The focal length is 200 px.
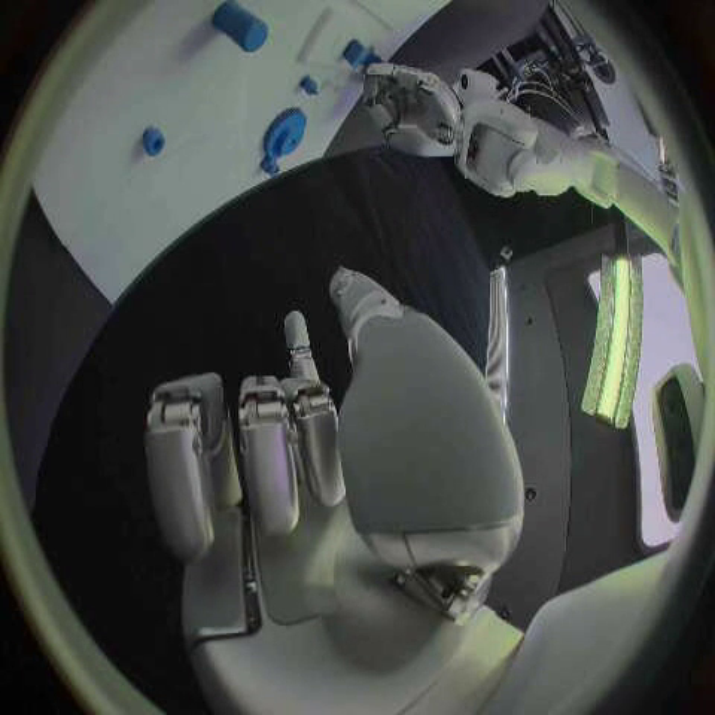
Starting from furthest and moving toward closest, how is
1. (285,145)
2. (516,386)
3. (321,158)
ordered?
(516,386)
(321,158)
(285,145)

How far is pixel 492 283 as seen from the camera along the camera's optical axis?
226.0 cm

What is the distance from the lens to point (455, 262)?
1.402 meters

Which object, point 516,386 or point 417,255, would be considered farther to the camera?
point 516,386

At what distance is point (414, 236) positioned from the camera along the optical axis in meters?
1.006

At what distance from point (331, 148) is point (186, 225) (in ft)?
0.936

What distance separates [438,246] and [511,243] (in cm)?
172.4

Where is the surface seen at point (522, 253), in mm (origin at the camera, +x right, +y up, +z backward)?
(2189, 1067, -1948)

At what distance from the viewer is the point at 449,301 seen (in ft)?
4.150

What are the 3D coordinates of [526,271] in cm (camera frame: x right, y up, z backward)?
(210.4, 82.4, -183.6)

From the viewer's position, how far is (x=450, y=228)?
140.2cm

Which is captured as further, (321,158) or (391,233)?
(391,233)

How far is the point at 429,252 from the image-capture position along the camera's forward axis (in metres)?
1.118

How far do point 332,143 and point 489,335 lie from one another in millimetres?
2352

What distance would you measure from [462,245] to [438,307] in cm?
84.9

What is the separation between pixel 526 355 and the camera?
1.510m

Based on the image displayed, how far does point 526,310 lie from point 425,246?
1.569 m

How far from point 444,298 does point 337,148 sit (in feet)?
3.588

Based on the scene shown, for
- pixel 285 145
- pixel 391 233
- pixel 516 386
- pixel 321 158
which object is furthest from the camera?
pixel 516 386

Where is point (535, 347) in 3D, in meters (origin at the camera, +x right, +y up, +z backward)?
(1.719, 0.064, -1.445)

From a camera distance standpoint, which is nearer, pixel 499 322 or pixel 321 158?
pixel 321 158

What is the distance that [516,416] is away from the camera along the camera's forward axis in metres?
1.375

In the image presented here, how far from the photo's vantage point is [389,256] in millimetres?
839
